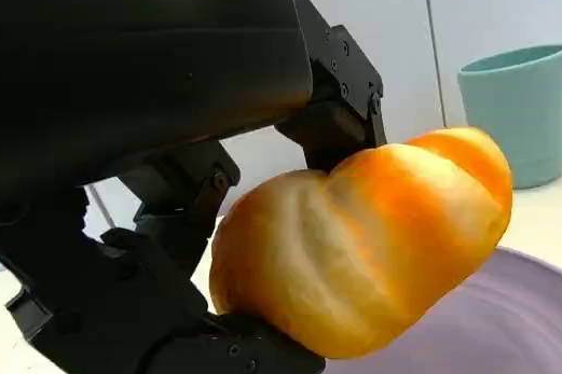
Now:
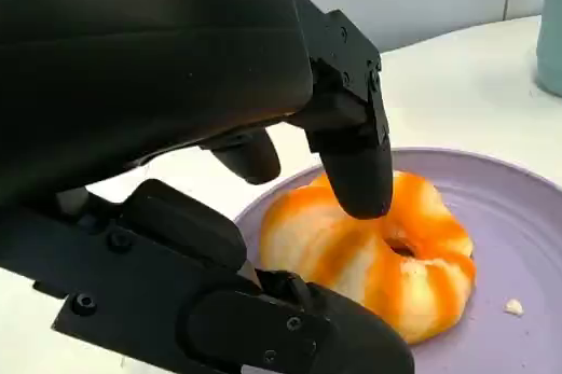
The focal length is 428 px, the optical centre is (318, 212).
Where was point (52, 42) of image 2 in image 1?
on the gripper
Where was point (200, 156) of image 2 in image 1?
hidden
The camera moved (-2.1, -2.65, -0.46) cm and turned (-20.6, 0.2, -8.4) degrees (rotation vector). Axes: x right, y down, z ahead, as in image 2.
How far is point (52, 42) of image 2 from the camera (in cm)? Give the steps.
Match in image 1: it moves with the camera, so can't triangulate
Estimated depth ≈ 5.3 cm
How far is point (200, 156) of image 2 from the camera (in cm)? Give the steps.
Match in image 1: hidden, so can't triangulate
Estimated depth ≈ 33.0 cm
